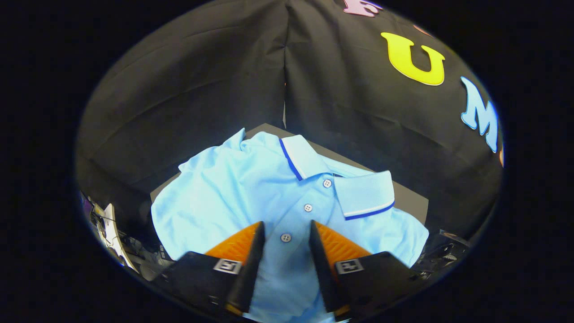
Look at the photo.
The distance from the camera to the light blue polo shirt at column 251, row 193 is sixteen centimetres.
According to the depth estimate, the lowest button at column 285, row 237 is thirteen centimetres from the camera.
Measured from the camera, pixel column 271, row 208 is fifteen centimetres away.
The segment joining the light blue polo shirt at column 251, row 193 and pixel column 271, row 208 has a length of three centimetres.
